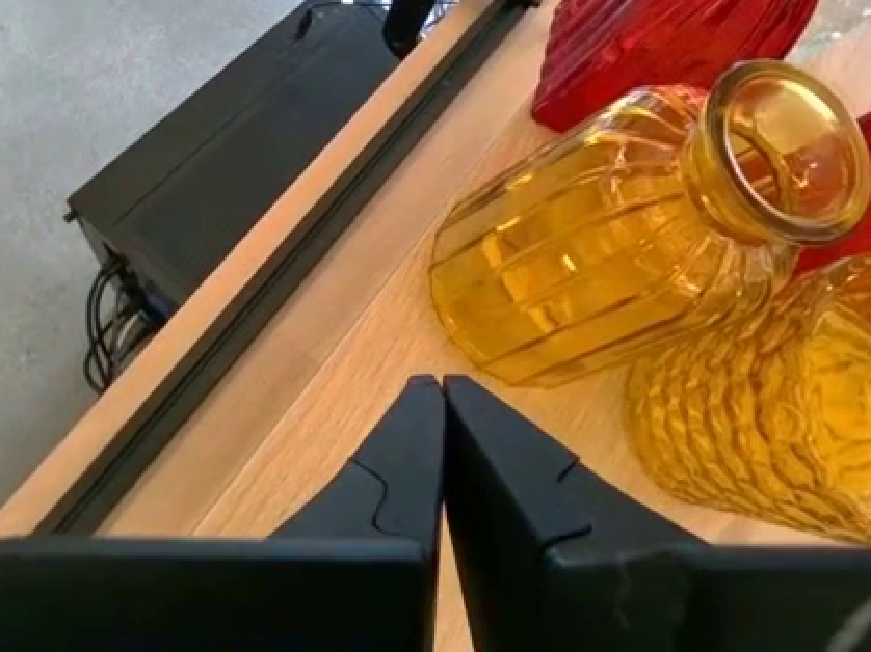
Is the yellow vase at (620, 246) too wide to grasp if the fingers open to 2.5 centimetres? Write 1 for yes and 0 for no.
1
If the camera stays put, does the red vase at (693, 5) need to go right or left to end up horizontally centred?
Left.
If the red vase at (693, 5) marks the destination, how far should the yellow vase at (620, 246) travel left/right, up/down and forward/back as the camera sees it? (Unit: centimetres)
Right 3.9 centimetres, up 7.2 centimetres, forward 4.7 centimetres.
